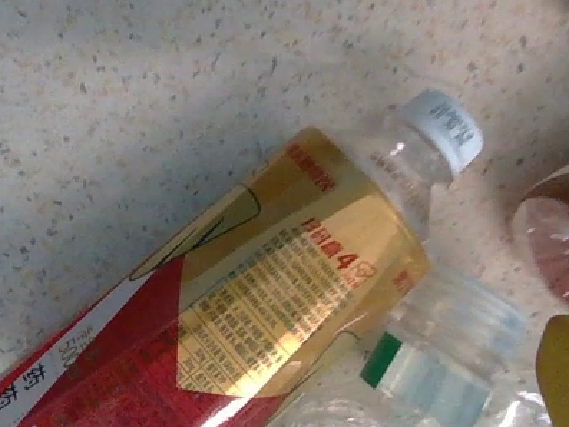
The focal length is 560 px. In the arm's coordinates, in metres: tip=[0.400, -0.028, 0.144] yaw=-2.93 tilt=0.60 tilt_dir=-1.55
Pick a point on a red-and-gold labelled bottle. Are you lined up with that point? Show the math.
Red-and-gold labelled bottle: pixel (225, 357)
Where the gripper would land if lowered straight down: (232, 288)
Gap right in the image ≈ -0.001 m
Gap up in the image ≈ -0.019 m
Image right, in the arm's axes = (cos(yaw), sin(yaw)) = (cos(-2.93), sin(-2.93)) = (-0.978, -0.210)
Image up, in the arm's axes = (-sin(yaw), cos(yaw)) = (0.210, -0.978)
Move = gap right × image right + gap up × image up = -0.001 × (-0.978, -0.210) + (-0.019) × (0.210, -0.978) = (-0.003, 0.019) m
New position = tip + move = (0.400, -0.028) + (-0.003, 0.019) = (0.397, -0.009) m
Distance to move = √((-0.003)² + 0.019²) = 0.019 m
Lined up (within 0.02 m)? 0.019 < 0.02, so yes
